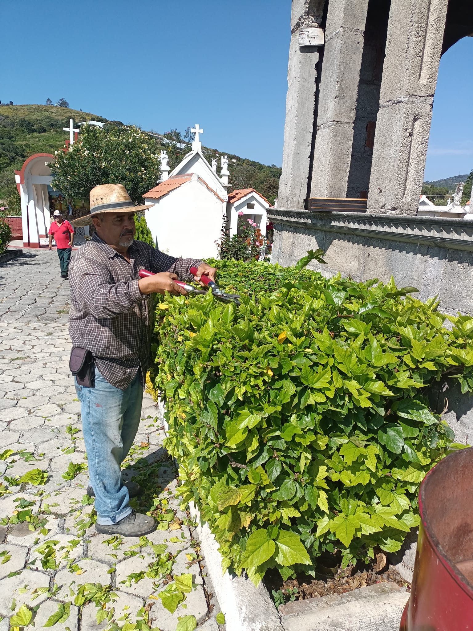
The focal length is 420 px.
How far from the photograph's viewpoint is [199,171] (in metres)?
16.6

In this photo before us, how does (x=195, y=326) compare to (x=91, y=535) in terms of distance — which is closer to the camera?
(x=195, y=326)

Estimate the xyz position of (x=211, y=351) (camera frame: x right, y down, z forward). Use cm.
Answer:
(-12, 17, 201)

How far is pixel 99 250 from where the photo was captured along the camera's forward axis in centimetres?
265

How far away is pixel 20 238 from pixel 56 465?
27.4m

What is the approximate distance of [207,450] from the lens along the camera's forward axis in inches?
81.1

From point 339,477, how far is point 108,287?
1.63 metres

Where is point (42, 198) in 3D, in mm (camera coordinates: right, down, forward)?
(-11747, -7063, 25203)

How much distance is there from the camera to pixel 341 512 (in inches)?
86.7

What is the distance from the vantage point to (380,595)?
7.29ft

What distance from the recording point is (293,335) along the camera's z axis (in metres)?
2.08

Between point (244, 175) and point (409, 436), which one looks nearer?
point (409, 436)

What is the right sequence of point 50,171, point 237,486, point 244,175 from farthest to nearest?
point 244,175 → point 50,171 → point 237,486

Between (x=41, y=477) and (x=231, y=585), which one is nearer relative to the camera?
(x=231, y=585)

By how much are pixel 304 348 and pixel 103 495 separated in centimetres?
185

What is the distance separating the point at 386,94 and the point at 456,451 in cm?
343

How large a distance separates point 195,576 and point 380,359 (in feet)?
5.95

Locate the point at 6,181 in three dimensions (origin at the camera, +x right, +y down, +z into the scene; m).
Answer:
(-24.30, -14.18, 43.97)

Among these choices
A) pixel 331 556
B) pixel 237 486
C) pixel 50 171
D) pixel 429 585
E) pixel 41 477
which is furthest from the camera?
pixel 50 171

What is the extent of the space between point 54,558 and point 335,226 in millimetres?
3702

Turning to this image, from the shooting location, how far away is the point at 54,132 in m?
71.3

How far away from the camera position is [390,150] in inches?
144

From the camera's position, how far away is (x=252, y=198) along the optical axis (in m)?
19.4
